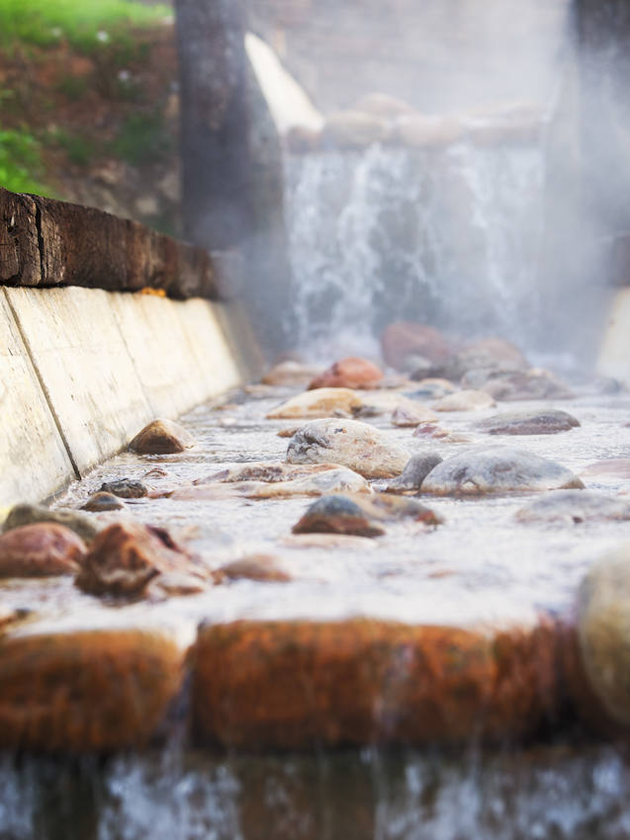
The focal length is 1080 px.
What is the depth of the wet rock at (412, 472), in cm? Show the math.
Opposite edges: (435, 452), (395, 493)
True size ≈ 16.9 cm
Apparent size = √((435 − 395)² + (493 − 452)²) = 57 px
Depth = focal length × true size ÷ apparent size = 1080 × 16.9 ÷ 57 = 320.2 cm
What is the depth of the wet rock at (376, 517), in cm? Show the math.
Opposite edges: (299, 519), (443, 519)
True size ≈ 33.9 cm
Apparent size = 443 − 299 = 144 px
Depth = focal length × true size ÷ apparent size = 1080 × 33.9 ÷ 144 = 254.2 cm
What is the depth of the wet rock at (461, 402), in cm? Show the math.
Opposite edges: (434, 403), (496, 402)
True size ≈ 30.8 cm
Apparent size = √((496 − 434)² + (403 − 402)²) = 62 px
Depth = focal length × true size ÷ apparent size = 1080 × 30.8 ÷ 62 = 536.5 cm
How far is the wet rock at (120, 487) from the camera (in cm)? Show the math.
Opposite edges: (100, 485), (149, 490)
True size ≈ 14.0 cm
Apparent size = √((149 − 100)² + (490 − 485)²) = 49 px
Depth = focal length × true size ÷ apparent size = 1080 × 14.0 ÷ 49 = 308.6 cm
